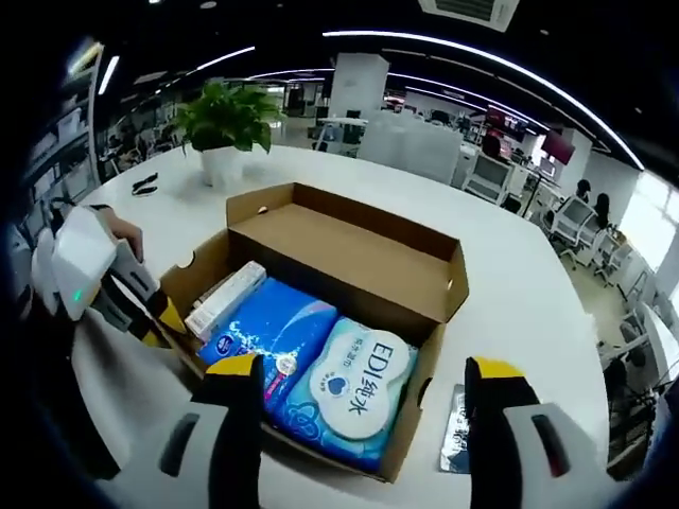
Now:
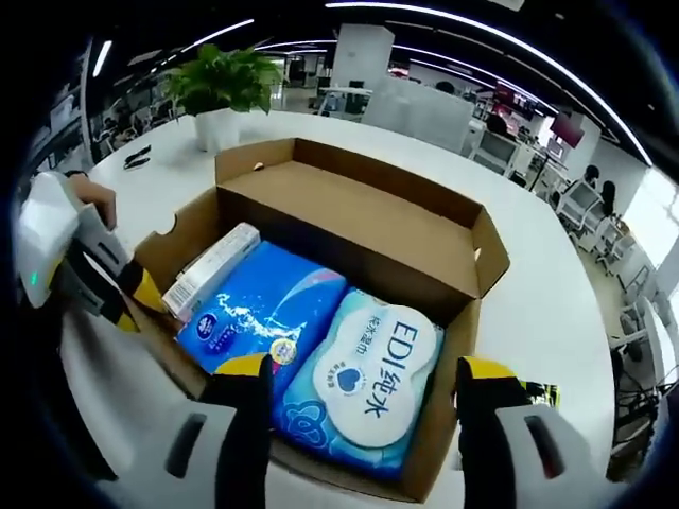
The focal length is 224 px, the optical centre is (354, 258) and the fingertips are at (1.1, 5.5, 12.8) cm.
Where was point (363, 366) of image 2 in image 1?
[348, 376]
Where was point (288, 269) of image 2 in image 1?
[289, 302]
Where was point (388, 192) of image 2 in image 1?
[376, 233]
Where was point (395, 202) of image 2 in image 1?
[382, 241]
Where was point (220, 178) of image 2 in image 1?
[230, 221]
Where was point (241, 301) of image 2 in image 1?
[252, 326]
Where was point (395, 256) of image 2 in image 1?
[374, 290]
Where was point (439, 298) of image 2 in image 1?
[412, 323]
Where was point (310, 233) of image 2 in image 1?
[307, 272]
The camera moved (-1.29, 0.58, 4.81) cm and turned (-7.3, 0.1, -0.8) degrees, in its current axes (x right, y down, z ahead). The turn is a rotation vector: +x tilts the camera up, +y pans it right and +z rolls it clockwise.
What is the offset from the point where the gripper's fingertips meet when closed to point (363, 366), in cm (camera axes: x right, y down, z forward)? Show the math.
Same point in image 1: (348, 376)
Lens distortion: too large to triangulate
Depth by eye ≈ 14.0 cm
Right of the camera ≈ 0.6 cm
Down from the camera ≈ 7.4 cm
From the fingertips = (right, down, depth) - fingertips = (0.6, 7.4, 14.0) - (1.1, 5.5, 12.8) = (-0.5, 1.9, 1.2) cm
Would the fingertips close on that exact spot? no
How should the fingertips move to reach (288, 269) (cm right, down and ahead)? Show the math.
Same point in image 1: (289, 302)
Lens distortion: small
With the camera's turn undone = (289, 302) rotated by (7.3, -0.1, 0.8) degrees = (289, 272)
Parallax in y = 272 - 269 = 3 px, too small to triangulate
Depth by eye ≈ 19.2 cm
Right of the camera ≈ -5.9 cm
Down from the camera ≈ 1.0 cm
From the fingertips = (right, down, depth) - fingertips = (-5.9, 1.0, 19.2) - (1.1, 5.5, 12.8) = (-7.0, -4.5, 6.4) cm
Would the fingertips close on that exact spot? no
